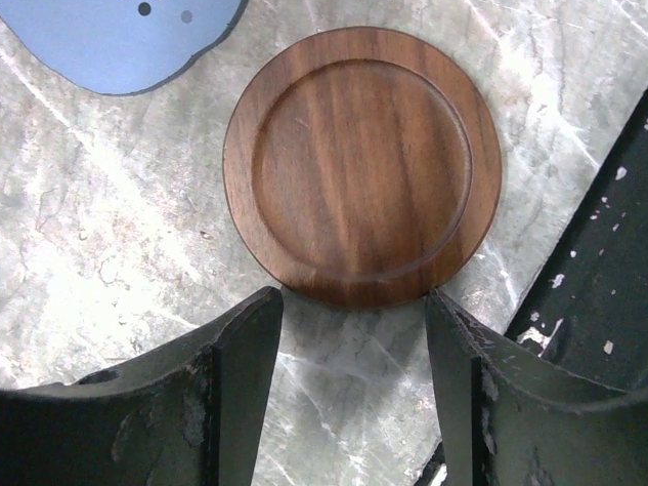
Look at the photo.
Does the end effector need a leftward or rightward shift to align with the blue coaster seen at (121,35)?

left

